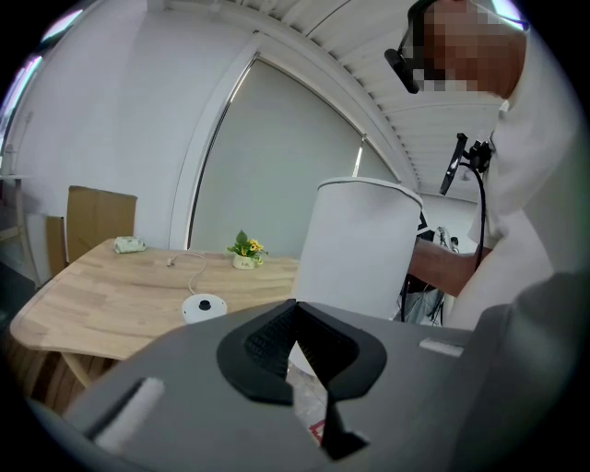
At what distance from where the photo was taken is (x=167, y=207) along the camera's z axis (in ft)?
2.288

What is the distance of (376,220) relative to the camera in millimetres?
114

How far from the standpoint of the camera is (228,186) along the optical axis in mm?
1036

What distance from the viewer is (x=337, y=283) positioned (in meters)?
0.122

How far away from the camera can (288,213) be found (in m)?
1.406

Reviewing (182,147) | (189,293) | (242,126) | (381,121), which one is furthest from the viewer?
(381,121)

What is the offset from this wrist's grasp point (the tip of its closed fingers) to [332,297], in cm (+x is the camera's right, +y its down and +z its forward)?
(2.7, 0.6, 1.2)

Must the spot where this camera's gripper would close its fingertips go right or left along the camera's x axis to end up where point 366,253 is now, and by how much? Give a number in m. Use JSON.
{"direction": "right", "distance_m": 0.056}

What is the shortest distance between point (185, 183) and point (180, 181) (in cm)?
4.0

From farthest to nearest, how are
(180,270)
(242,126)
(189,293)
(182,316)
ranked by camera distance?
(242,126), (180,270), (189,293), (182,316)

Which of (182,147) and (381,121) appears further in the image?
(381,121)

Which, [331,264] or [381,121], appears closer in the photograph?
[331,264]

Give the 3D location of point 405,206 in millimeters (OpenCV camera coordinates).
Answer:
(106, -27, 112)

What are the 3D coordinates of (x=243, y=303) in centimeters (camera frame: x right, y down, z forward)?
(-19.2, 26.2, 47.3)

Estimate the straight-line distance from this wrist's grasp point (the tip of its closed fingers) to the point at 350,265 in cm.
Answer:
5.0

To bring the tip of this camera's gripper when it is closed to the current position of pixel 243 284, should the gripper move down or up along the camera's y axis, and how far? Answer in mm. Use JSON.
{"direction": "down", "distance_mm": 181}

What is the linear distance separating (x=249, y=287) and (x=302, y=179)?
3.854 feet

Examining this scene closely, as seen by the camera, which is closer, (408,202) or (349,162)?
(408,202)

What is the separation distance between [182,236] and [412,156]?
12.144ft

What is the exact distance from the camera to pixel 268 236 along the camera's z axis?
1.354 meters

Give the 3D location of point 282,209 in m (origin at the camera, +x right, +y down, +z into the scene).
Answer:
(-0.123, -0.242, 1.359)

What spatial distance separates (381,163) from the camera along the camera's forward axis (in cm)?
213.3

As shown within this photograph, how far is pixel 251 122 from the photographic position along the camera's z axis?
0.974 meters

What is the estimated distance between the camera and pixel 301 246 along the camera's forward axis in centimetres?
162.2

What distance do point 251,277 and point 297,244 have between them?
92.2 centimetres

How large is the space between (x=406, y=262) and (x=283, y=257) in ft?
3.603

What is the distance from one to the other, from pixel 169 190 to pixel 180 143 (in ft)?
1.013
